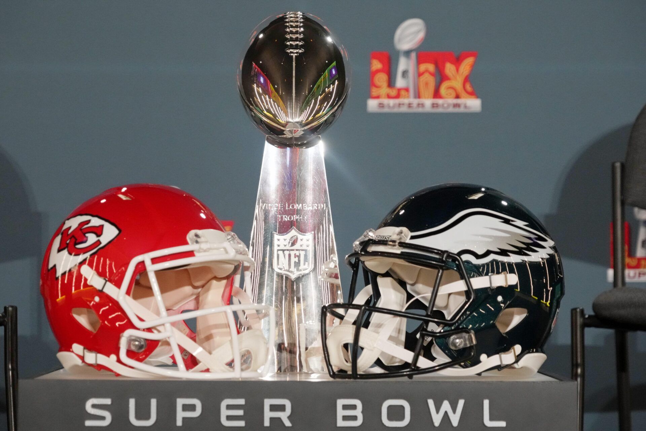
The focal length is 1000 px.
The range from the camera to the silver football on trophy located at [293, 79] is 1.52 m.
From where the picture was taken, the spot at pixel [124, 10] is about 2.07 m away.
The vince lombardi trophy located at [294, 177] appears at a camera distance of 1.58 m.
